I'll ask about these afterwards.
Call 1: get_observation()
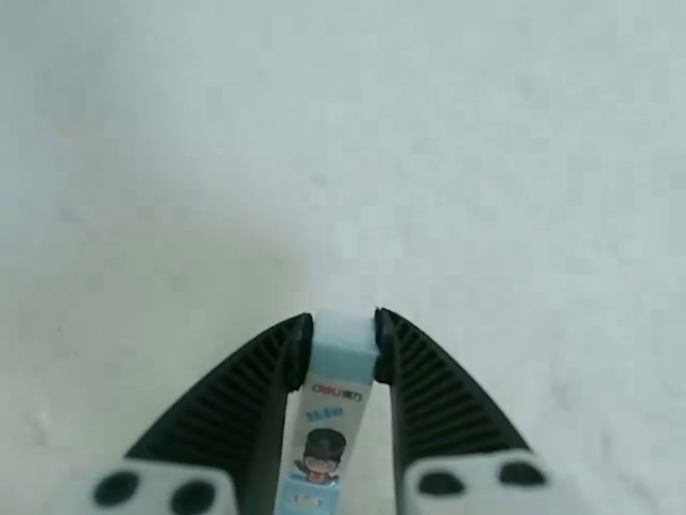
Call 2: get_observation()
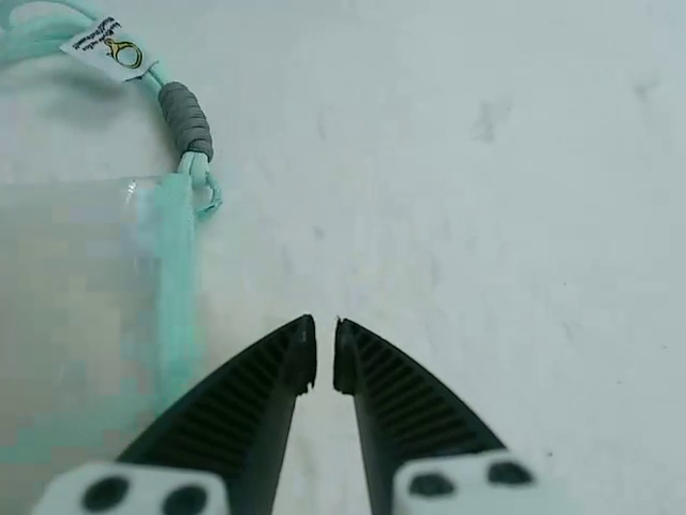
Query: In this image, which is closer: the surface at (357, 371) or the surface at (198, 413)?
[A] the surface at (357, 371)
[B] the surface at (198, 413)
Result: B
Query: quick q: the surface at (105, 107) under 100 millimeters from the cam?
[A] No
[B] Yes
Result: A
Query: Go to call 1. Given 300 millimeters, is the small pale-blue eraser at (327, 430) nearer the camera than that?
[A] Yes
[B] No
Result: A
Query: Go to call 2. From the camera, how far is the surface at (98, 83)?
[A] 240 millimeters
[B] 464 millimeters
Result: A
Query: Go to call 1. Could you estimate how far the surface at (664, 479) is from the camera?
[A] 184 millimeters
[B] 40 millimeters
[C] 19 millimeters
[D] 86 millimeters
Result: A
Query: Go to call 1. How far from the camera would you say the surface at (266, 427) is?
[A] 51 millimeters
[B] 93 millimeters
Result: B
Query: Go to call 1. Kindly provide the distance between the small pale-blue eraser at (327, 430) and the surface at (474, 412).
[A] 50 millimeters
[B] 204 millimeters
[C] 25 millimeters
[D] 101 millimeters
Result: A
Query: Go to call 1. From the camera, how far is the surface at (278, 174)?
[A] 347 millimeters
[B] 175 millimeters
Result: B
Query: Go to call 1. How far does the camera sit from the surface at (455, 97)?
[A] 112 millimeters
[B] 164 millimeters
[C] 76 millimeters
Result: B
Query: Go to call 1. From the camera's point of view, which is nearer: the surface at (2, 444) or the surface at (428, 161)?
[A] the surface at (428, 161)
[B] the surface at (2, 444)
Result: A
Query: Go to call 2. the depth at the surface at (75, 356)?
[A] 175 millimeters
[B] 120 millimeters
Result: A
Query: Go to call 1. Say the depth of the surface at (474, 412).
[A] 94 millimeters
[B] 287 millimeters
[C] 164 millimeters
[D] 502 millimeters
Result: A
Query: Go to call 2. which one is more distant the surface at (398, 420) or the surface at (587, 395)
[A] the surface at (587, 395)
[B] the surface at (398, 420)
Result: A
